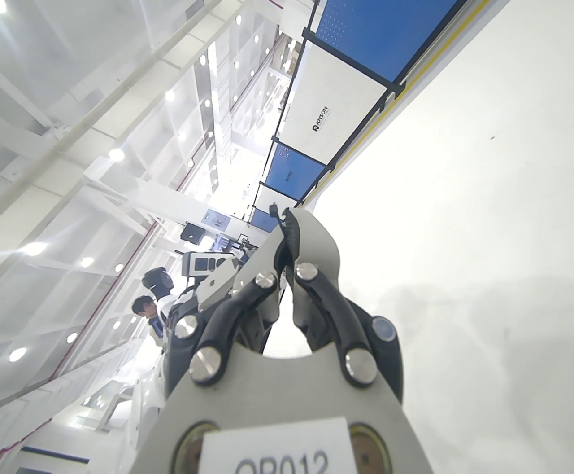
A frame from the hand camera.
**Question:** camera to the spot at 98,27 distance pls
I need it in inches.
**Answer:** 104.8 inches, roughly.

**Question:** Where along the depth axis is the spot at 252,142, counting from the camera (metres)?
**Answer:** About 5.616 metres.

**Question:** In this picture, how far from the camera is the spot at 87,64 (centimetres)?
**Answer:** That's 273.8 centimetres.

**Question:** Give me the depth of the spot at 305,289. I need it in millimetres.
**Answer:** Estimated at 84 millimetres.

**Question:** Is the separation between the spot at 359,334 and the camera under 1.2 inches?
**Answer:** no

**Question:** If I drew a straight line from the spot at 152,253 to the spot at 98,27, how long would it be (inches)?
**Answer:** About 162.8 inches.

